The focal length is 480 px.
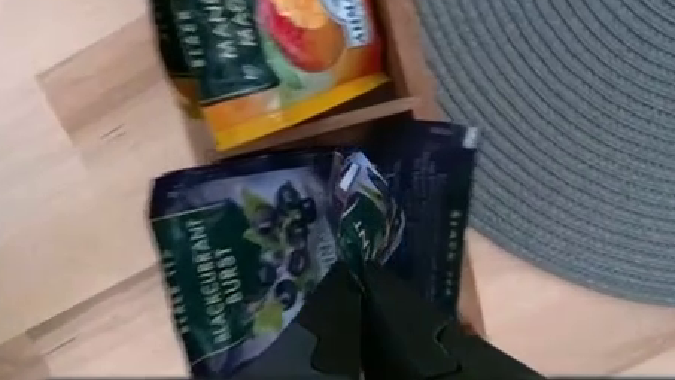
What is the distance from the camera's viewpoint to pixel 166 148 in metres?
0.201

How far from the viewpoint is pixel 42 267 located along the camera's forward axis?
202mm

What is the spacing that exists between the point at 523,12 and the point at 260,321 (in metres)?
0.160

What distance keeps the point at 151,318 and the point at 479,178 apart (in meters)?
0.154

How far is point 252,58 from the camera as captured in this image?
0.430 ft

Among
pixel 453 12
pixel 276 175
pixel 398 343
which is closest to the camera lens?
pixel 398 343

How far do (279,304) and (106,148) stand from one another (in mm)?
111

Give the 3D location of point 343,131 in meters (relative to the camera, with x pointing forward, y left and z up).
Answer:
(0.152, -0.002, 0.018)

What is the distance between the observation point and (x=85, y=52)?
19.5 cm

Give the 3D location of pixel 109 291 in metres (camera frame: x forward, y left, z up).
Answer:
(0.205, 0.100, -0.044)

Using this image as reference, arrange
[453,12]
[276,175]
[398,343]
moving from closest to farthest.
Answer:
[398,343]
[276,175]
[453,12]

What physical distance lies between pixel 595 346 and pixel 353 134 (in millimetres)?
155

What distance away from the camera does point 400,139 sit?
0.470ft

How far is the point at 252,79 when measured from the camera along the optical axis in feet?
0.429

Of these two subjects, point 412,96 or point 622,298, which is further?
point 622,298

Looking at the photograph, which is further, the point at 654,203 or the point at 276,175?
the point at 654,203

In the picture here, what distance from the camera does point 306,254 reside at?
0.476 feet

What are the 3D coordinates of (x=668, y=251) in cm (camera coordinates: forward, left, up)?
(21.4, -14.3, -2.7)

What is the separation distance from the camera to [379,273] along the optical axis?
9.8cm

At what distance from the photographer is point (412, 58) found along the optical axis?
0.153 metres

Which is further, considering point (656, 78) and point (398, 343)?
point (656, 78)

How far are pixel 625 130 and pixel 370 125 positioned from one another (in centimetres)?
12.3

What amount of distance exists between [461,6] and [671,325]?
0.552 feet
